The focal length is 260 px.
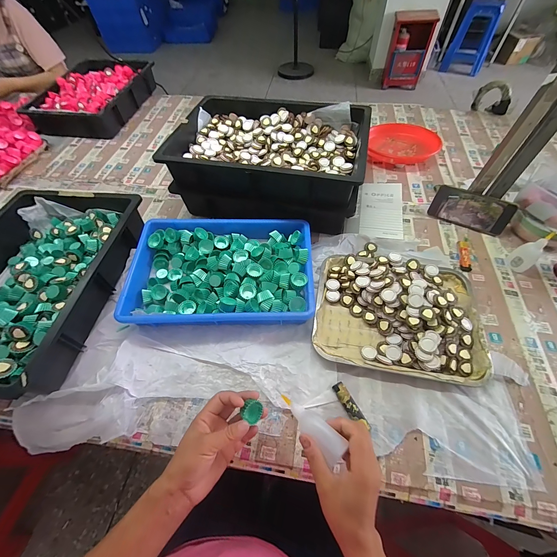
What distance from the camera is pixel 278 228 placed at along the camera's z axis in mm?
606

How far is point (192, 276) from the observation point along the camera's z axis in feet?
1.825

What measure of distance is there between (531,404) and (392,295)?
0.874ft

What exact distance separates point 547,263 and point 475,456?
47.0 cm

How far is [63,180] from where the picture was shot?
2.656 ft

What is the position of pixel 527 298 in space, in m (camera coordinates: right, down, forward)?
(0.505, 0.040, 0.534)

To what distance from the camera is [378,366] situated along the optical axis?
0.447 meters

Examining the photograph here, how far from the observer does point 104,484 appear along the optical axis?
976mm

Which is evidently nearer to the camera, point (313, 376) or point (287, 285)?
point (313, 376)

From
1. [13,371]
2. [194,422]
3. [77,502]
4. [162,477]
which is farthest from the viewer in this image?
[77,502]

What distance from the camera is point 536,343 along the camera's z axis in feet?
1.567

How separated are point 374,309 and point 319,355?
0.147m

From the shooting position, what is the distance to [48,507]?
93.1 centimetres

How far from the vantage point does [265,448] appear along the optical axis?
40.6cm

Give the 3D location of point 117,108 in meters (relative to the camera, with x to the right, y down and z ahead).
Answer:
(-0.552, -0.582, 0.902)

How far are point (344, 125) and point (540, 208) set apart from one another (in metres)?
0.492

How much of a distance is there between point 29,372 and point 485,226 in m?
0.938

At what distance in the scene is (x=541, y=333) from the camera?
49.2cm

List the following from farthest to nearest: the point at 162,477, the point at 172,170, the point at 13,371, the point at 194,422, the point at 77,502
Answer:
the point at 77,502, the point at 172,170, the point at 13,371, the point at 194,422, the point at 162,477

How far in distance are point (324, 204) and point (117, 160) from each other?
0.719 m

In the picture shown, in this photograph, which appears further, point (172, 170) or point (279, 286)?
point (172, 170)

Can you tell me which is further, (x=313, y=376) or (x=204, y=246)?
(x=204, y=246)

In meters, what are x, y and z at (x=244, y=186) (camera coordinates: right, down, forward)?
(-0.075, -0.203, 0.581)
